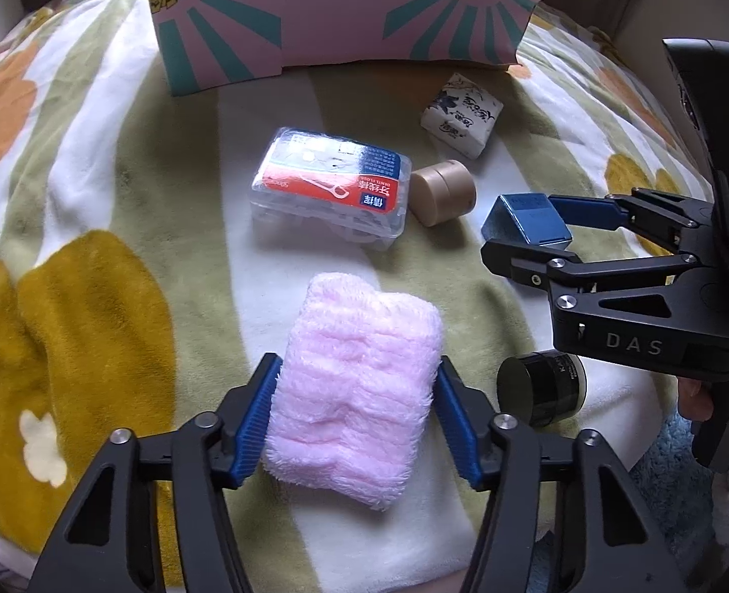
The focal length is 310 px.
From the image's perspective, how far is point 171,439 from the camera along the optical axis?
71 millimetres

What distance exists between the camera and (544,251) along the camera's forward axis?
0.118 metres

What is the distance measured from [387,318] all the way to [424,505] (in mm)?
81

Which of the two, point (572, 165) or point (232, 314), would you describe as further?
point (572, 165)

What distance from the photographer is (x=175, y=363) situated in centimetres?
11.4

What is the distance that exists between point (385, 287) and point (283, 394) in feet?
0.245

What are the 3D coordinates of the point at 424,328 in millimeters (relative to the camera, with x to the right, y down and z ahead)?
(20, 11, 104)

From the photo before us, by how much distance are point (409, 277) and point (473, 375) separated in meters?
0.057

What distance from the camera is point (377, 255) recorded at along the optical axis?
0.154 m

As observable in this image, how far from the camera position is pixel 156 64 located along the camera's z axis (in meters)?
0.167

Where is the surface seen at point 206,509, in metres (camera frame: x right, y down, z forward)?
(-0.032, 0.045, 0.048)

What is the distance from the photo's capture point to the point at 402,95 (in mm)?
193

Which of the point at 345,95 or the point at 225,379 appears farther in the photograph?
the point at 345,95

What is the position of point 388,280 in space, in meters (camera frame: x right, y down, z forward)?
(0.011, -0.008, 0.149)

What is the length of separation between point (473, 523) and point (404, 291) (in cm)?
11.4

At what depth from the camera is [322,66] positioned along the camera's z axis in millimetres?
185

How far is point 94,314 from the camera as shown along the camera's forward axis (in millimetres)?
110

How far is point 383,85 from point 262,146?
0.106m

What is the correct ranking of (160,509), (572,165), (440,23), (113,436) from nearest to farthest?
1. (113,436)
2. (160,509)
3. (440,23)
4. (572,165)

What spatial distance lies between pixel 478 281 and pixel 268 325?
0.354ft

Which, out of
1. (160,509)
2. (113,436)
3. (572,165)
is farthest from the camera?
(572,165)

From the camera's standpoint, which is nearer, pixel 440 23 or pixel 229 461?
pixel 229 461

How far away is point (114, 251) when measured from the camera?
0.404 feet
